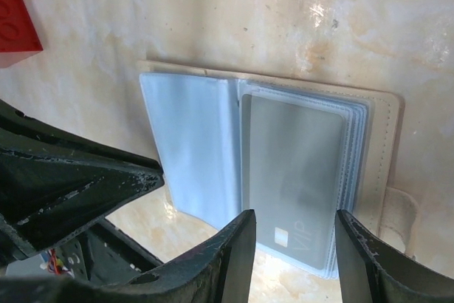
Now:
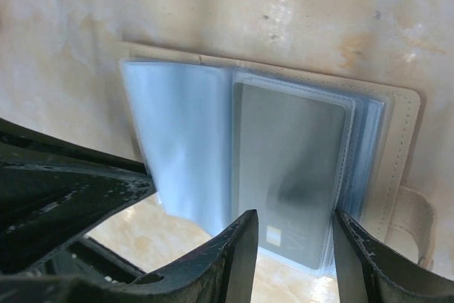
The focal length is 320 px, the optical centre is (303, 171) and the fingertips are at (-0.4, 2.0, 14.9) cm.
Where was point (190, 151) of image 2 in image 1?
[195, 151]
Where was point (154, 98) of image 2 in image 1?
[160, 103]
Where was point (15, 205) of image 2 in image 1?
[45, 192]
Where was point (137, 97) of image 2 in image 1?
[147, 103]
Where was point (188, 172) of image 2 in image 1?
[195, 170]
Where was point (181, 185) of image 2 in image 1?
[190, 182]
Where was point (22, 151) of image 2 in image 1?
[50, 147]
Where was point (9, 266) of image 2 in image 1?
[39, 242]
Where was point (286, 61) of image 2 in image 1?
[265, 68]
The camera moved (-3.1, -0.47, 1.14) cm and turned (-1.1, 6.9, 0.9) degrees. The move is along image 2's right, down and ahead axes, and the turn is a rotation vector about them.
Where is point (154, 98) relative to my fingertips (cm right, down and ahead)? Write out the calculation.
In image 1: (160, 103)
Lens distortion: small
With the camera's turn undone = (160, 103) rotated by (1.1, -6.9, -0.9) degrees = (109, 95)
Disparity in x = 109 - 154 = -45 px
Pixels from centre = 109 - 303 = -194 px
Depth = (focal length × move right - pixels from centre × move ahead) / disparity = (320 × (-3.1) - (-194) × 1.14) / (-45) = (-992 - (-221.16)) / (-45) = -770.84 / (-45) = 17.1 cm
Right of the camera = (x - centre x) × depth / focal length = (154 - 303) × 17.1 / 320 = -8.0 cm
Down from the camera = (y - centre y) × depth / focal length = (98 - 171) × 17.1 / 320 = -3.9 cm
Offset = (right, down, depth) - fingertips = (-8.0, -3.9, 17.1) - (-0.4, 2.0, 14.9) = (-7.6, -5.9, 2.2) cm
Between the fingers? no
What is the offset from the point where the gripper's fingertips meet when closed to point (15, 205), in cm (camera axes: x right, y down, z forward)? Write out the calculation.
In image 1: (45, 192)
Lens distortion: small
With the camera's turn undone = (45, 192) rotated by (1.1, -6.9, -0.9) degrees = (-25, 193)
Disparity in x = -25 - 15 = -40 px
Pixels from centre = -25 - 303 = -328 px
Depth = (focal length × move right - pixels from centre × move ahead) / disparity = (320 × (-3.1) - (-328) × 1.14) / (-40) = (-992 - (-373.92)) / (-40) = -618.08 / (-40) = 15.5 cm
Right of the camera ≈ -14.2 cm
Down from the camera ≈ 1.7 cm
Offset = (right, down, depth) - fingertips = (-14.2, 1.7, 15.5) - (-0.4, 2.0, 14.9) = (-13.8, -0.3, 0.6) cm
Between the fingers? no
